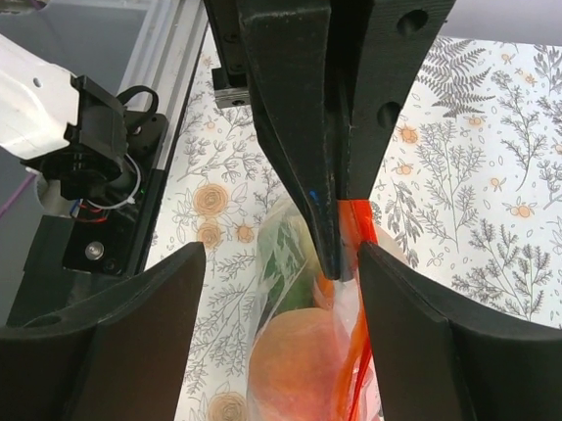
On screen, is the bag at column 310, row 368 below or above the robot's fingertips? Below.
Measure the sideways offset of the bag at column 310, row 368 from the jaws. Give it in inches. 0.6 in right.
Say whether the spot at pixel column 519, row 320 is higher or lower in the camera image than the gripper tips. Lower.
